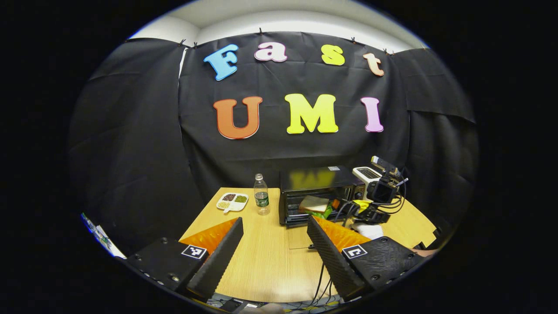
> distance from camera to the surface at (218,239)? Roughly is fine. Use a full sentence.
The z-distance from the camera to the surface at (218,239) is 9 centimeters.
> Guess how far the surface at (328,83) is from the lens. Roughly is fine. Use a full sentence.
In camera coordinates, the surface at (328,83) has a depth of 78 centimeters.
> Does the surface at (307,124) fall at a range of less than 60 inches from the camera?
yep
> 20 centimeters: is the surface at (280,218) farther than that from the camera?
yep
